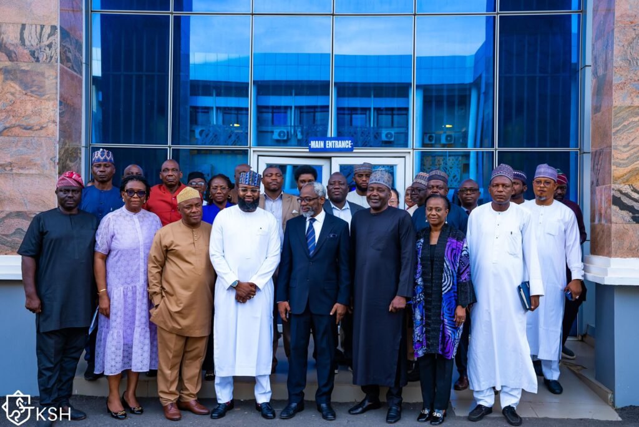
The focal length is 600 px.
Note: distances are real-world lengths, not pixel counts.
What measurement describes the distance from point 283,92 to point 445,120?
2415 mm

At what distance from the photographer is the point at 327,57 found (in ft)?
28.8

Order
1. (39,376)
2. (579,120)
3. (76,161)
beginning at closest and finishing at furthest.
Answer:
(39,376) → (76,161) → (579,120)

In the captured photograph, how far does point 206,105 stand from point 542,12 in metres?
5.03

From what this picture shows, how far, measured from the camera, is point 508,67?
8586 millimetres

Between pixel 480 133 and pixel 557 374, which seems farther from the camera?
pixel 480 133

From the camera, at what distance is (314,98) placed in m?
8.79

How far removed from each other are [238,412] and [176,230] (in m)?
1.75

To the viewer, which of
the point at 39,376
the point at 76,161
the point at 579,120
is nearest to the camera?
the point at 39,376

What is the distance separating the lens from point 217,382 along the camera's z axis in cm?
535

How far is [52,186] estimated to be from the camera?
618 centimetres

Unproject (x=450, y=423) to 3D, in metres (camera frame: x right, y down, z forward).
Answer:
(1.14, 1.84, 5.21)

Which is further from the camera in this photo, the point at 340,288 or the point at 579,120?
the point at 579,120

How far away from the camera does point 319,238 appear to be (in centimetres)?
530

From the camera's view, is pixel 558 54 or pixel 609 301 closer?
pixel 609 301

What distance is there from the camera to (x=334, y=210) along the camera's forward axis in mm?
6227

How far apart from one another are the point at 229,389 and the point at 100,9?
618 cm

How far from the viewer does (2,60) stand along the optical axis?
20.2ft

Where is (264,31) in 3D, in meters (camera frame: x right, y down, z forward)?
(-0.81, -2.69, 8.82)

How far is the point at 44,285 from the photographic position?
513 cm

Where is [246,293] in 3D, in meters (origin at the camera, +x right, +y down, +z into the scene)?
(-0.64, 0.69, 5.20)

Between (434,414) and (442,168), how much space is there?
4.32 meters

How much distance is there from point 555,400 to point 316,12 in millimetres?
6135
